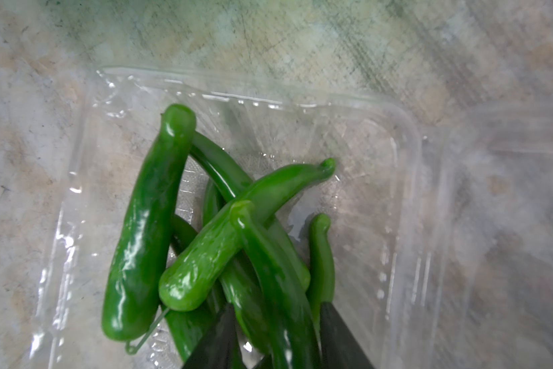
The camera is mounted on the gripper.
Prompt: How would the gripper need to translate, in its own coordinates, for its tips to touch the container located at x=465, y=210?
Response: right 11.0 cm; up 2.0 cm; forward 5.1 cm

